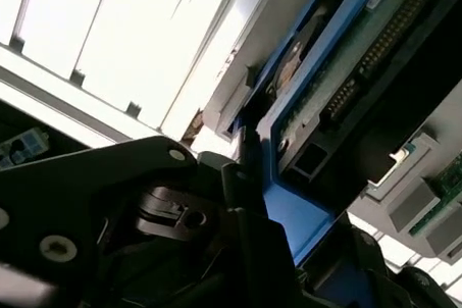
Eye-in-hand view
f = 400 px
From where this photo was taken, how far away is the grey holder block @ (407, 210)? 271 millimeters
